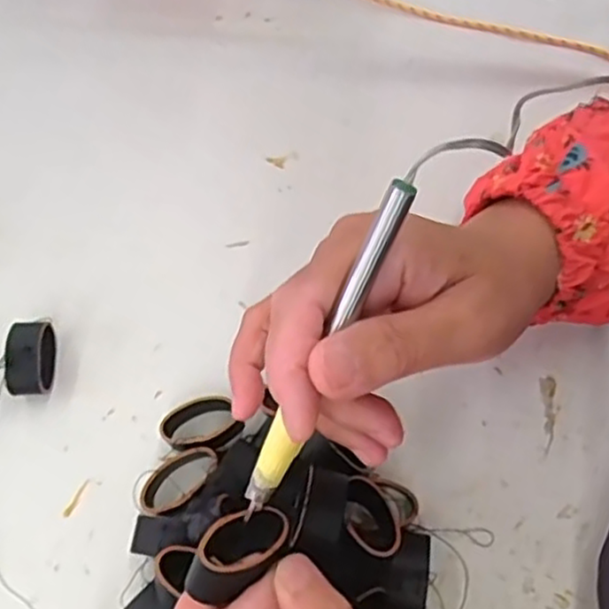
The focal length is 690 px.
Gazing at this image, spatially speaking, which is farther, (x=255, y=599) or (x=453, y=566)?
(x=453, y=566)

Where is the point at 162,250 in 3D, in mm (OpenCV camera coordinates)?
(-79, -30, 383)

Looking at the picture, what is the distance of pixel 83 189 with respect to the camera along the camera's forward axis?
0.396 metres

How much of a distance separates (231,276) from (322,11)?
0.177 meters

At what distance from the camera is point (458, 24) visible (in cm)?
41.4

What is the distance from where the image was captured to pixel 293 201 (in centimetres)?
39.3

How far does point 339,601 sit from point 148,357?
0.177 m

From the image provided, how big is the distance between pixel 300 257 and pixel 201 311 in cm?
6.2

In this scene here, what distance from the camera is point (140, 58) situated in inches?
16.49

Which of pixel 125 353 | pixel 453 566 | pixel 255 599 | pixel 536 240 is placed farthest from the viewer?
pixel 125 353

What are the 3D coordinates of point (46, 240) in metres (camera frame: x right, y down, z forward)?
(-0.146, -0.036, 0.389)

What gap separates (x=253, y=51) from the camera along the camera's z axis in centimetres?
41.4

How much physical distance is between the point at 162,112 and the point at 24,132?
0.276 feet

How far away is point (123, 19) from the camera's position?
0.429 m

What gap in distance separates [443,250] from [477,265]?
0.048 feet

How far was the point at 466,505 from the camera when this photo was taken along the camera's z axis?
335mm

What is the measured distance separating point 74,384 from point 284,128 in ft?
0.613

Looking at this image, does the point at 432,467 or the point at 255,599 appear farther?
the point at 432,467

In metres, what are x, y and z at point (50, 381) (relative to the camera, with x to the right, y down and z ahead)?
(-0.130, 0.040, 0.356)

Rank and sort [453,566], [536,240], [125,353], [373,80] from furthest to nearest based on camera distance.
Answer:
[373,80], [125,353], [453,566], [536,240]

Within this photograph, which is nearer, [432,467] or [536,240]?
[536,240]

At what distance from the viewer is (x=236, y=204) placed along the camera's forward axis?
394 millimetres

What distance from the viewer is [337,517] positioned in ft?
0.983
